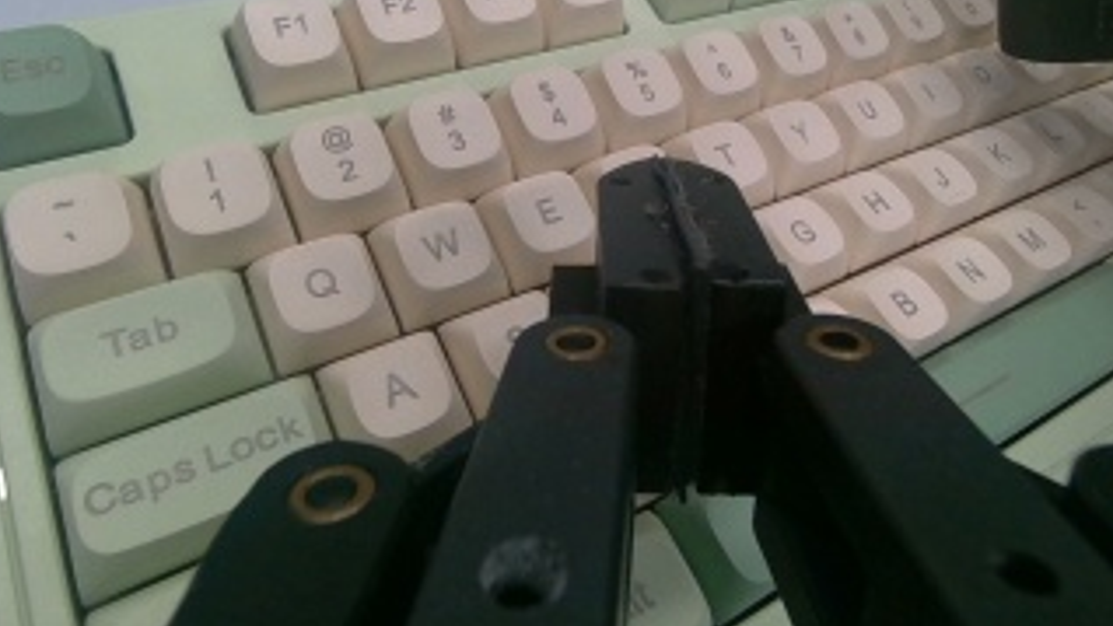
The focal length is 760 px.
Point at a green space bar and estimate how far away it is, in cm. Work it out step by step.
Pixel: (1016, 368)
Edges: (1036, 303), (1087, 386)
Apparent size = sqrt((1087 - 1036)**2 + (386 - 303)**2) = 97 px
Actual size ~ 1.7 cm
Distance from the camera = focal length * actual size / apparent size = 760 * 1.7 / 97 = 13.3 cm
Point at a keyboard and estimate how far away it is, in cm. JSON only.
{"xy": [257, 187], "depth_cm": 11.3}
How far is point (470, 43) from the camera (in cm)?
14.2
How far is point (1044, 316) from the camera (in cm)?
14.1
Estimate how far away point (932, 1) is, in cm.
18.2
